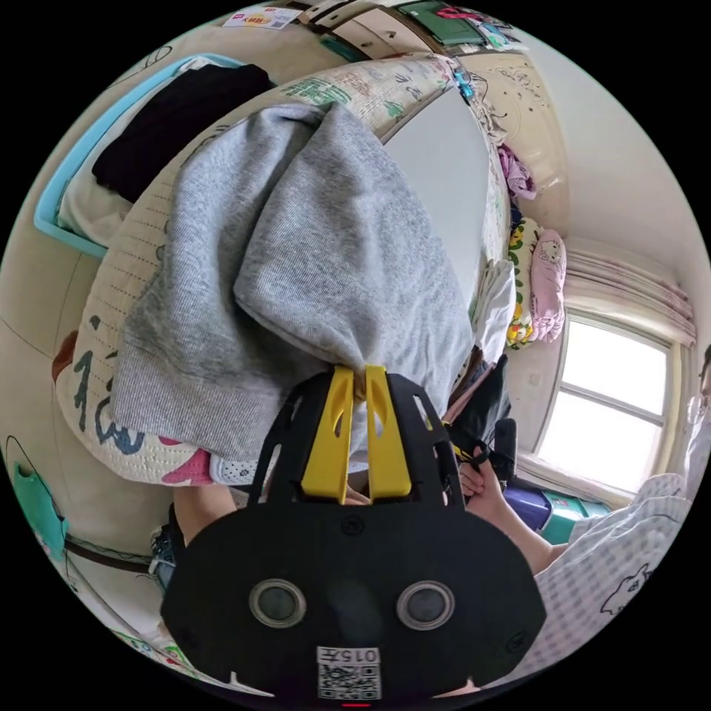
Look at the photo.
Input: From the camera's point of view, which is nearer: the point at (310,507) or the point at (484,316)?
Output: The point at (310,507)
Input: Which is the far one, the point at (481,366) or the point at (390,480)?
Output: The point at (481,366)
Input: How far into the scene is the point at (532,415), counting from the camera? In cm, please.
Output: 119.4 cm
